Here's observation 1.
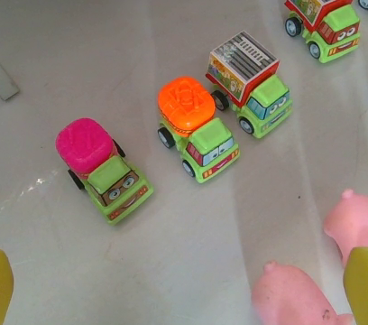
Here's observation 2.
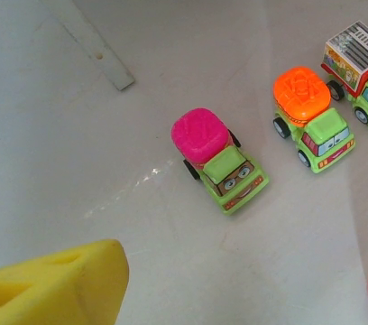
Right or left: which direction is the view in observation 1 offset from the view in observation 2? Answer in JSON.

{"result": "right"}

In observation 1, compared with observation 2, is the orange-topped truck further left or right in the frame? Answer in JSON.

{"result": "left"}

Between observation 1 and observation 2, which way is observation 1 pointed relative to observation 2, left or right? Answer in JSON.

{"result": "right"}

